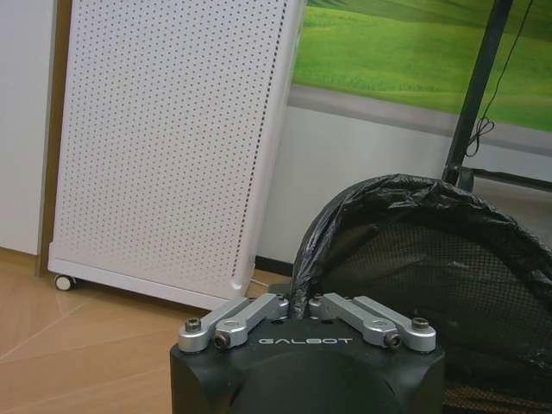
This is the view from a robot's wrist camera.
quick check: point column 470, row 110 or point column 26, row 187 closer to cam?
Point column 26, row 187.
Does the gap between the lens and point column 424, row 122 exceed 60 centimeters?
Yes.
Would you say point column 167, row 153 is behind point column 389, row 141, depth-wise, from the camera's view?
No.
